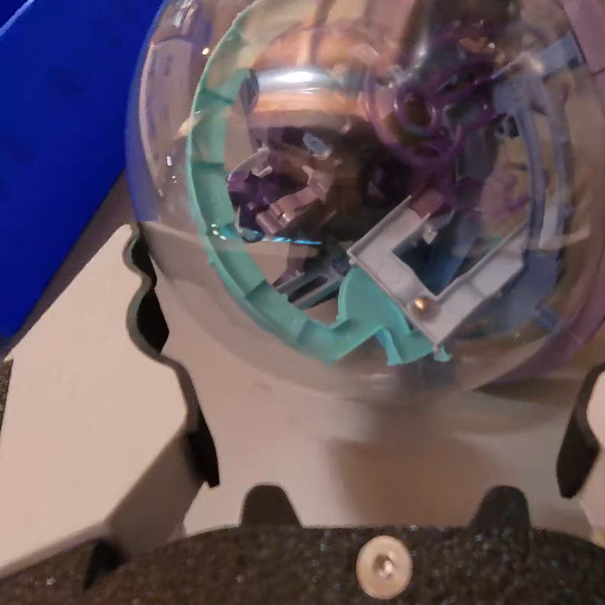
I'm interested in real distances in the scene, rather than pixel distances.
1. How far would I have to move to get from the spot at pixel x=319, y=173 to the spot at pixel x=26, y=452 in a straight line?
The 3D distance between the spot at pixel x=319, y=173 and the spot at pixel x=26, y=452 comes to 2.9 in.
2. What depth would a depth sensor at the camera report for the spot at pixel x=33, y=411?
The distance from the camera to the spot at pixel x=33, y=411 is 3.3 in.
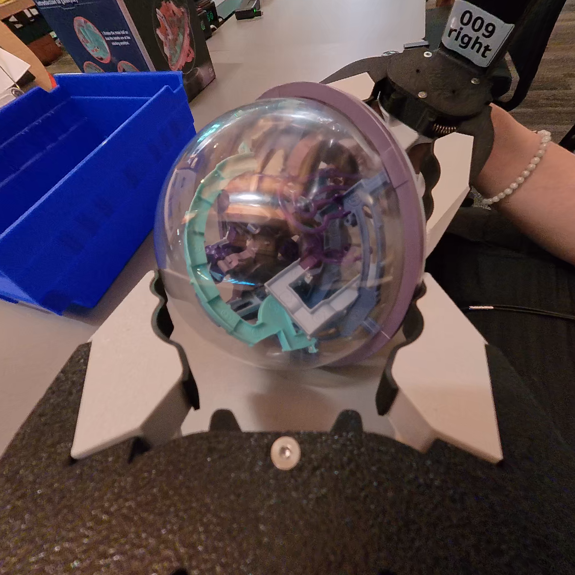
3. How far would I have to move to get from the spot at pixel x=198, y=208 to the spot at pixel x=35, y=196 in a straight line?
The 3D distance between the spot at pixel x=198, y=208 and the spot at pixel x=35, y=196 comes to 15.4 in.
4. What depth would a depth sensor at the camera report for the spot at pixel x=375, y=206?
The distance from the camera to the spot at pixel x=375, y=206 is 4.0 in.
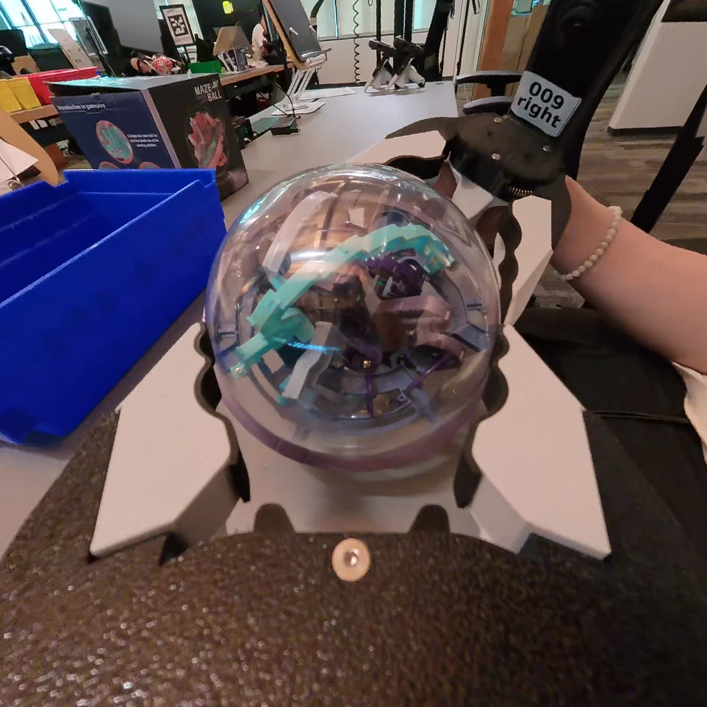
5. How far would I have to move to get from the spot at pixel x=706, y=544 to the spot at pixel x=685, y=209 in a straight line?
The 3D distance between the spot at pixel x=706, y=544 and the spot at pixel x=685, y=209 comes to 107.6 in.
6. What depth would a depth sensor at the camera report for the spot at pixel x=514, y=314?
The distance from the camera to the spot at pixel x=514, y=314 is 6.5 in.
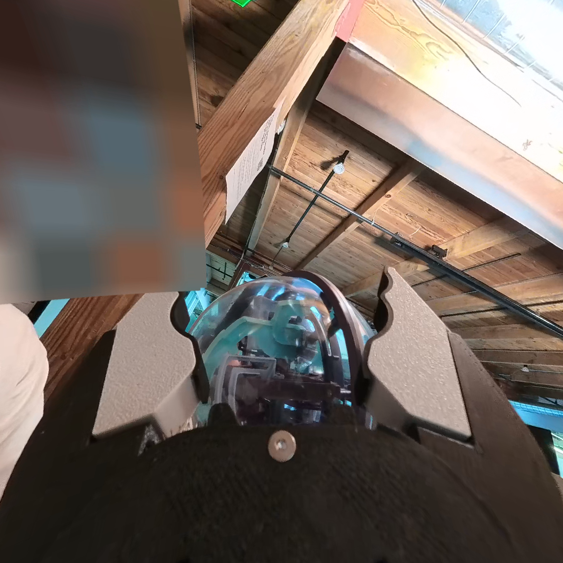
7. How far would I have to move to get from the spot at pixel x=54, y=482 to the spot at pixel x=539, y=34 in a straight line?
The 3D distance between the spot at pixel x=54, y=482 and the spot at pixel x=539, y=34 comes to 70.7 in.
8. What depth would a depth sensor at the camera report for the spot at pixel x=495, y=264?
The distance from the camera to the spot at pixel x=495, y=264 is 126.8 in.
